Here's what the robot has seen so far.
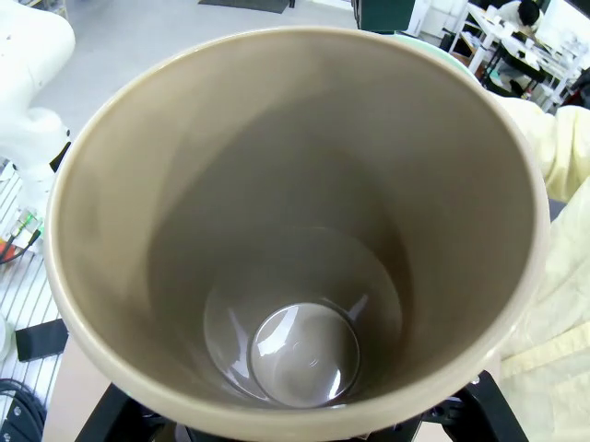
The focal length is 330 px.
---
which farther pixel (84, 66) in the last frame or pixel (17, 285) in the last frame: pixel (84, 66) in the last frame
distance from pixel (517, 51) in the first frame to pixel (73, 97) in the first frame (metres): 3.16
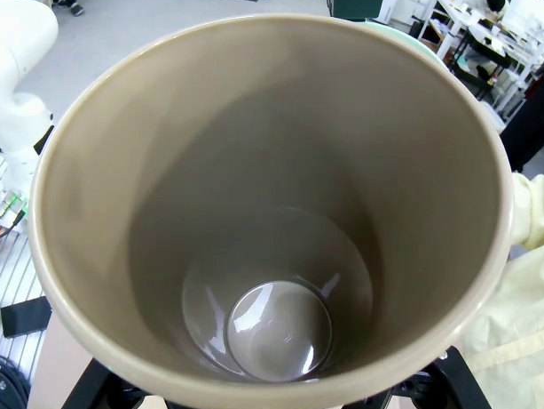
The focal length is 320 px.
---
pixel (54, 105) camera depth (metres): 1.71
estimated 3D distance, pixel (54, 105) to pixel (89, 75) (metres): 0.36
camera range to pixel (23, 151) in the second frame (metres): 0.41
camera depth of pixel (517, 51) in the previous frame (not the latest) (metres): 1.77
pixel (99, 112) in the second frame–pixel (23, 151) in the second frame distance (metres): 0.52
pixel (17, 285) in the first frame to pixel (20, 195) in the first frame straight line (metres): 0.18
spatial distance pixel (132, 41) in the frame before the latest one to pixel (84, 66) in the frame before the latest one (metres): 0.50
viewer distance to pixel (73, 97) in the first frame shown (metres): 1.82
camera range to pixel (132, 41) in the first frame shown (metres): 2.27
